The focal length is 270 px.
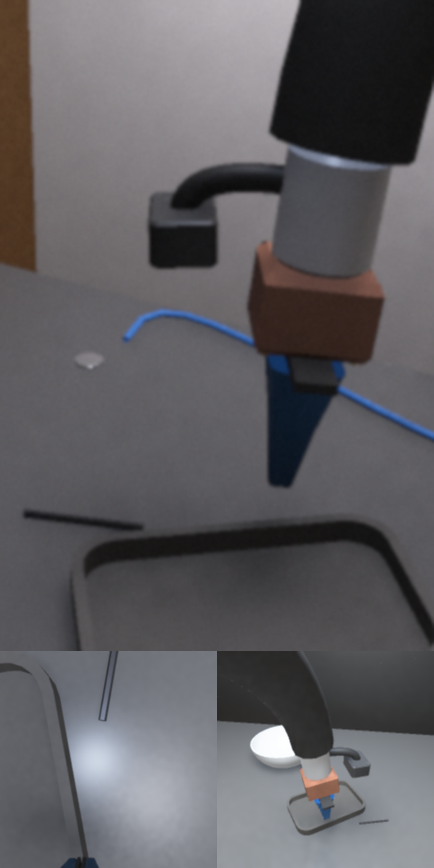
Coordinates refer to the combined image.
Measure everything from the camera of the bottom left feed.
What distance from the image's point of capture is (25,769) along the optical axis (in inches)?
6.06

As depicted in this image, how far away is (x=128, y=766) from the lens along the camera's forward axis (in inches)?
6.11

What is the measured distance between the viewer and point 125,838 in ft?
0.514

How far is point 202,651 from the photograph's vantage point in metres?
0.152

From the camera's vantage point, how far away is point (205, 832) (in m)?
0.155

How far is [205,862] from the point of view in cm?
15.6

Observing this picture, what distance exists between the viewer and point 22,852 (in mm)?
155

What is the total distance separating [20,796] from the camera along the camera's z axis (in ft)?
0.507
